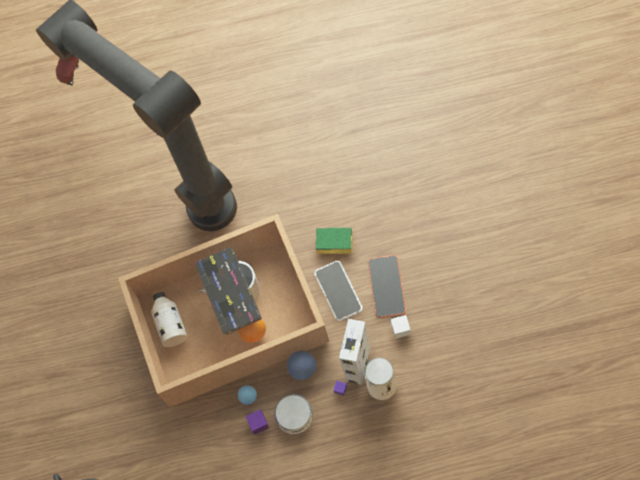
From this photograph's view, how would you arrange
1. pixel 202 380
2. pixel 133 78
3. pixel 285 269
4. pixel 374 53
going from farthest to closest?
pixel 374 53, pixel 285 269, pixel 202 380, pixel 133 78

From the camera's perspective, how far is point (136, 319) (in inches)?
96.20

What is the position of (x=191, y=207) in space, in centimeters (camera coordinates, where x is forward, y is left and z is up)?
(255.9, 30.7, 7.8)

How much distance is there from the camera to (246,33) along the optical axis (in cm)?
286.8

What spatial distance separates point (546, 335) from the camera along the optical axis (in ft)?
8.04

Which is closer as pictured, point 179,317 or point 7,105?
point 179,317

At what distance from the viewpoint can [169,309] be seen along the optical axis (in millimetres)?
2510

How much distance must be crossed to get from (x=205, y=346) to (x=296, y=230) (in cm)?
36.1

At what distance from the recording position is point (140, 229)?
8.753ft

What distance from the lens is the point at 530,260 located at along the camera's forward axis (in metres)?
2.53

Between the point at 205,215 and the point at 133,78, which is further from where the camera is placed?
the point at 205,215

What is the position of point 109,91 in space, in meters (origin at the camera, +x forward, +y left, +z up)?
(2.840, 0.558, 0.394)

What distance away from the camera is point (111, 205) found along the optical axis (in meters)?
2.70

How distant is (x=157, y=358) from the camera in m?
2.50

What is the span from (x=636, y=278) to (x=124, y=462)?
1252 mm

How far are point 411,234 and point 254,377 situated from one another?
51.0cm

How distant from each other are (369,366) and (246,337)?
0.31 meters

